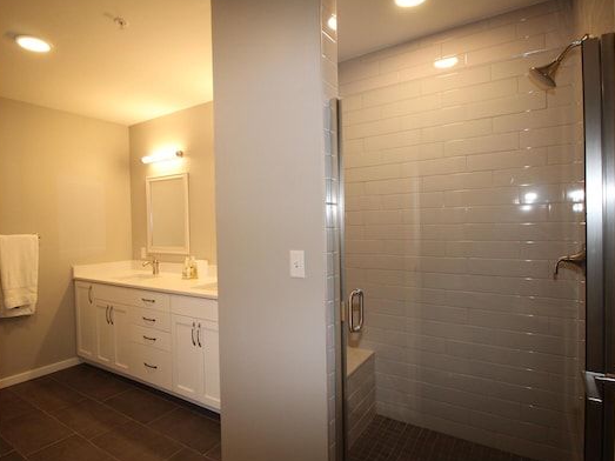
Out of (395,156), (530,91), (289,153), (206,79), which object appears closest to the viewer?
(289,153)

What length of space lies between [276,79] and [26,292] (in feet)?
10.3

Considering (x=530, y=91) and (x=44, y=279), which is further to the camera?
(x=44, y=279)

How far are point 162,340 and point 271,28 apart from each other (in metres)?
2.33

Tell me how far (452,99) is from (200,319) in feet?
7.33

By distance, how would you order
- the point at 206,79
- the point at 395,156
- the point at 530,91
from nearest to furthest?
the point at 530,91, the point at 395,156, the point at 206,79

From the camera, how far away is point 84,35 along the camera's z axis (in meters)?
2.00

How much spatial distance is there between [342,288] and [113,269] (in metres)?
3.20

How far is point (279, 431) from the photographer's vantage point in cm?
145

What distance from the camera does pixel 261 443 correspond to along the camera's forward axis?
1.51 metres

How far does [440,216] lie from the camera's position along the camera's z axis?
6.72ft

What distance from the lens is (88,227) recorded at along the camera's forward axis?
3387 millimetres

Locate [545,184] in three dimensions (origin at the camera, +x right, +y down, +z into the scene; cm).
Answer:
(128, -25, 174)

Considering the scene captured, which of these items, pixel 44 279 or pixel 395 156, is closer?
pixel 395 156

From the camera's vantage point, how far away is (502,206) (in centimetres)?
186

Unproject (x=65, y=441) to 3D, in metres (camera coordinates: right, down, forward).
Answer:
(-1.63, 1.42, 2.08)

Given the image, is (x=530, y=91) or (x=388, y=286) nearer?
(x=530, y=91)

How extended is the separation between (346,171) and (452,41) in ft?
3.32

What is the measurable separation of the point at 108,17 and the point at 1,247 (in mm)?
2270

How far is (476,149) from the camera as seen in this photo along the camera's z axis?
6.32ft

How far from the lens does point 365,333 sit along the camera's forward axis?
7.47 feet

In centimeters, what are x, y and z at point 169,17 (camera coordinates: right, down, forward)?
(-79, -122, 184)

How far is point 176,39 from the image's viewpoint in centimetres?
206
